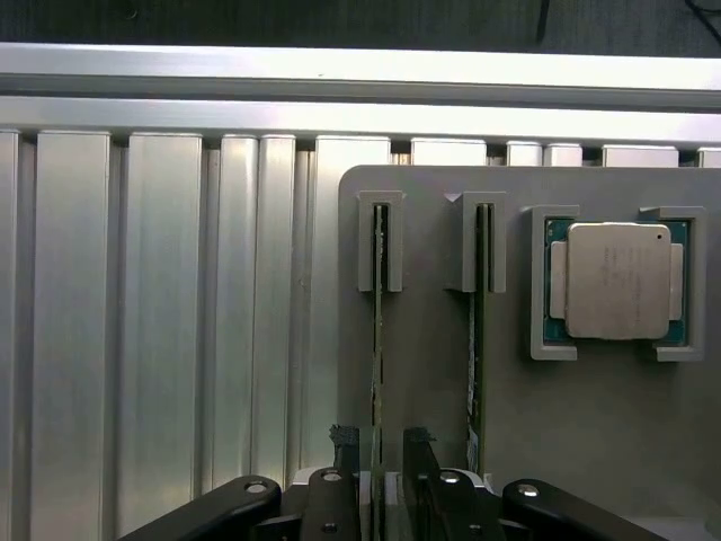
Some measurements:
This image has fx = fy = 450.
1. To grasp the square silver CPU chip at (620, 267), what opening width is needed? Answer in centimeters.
About 3.8 centimeters.
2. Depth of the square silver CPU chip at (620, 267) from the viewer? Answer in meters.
That's 0.162 meters.
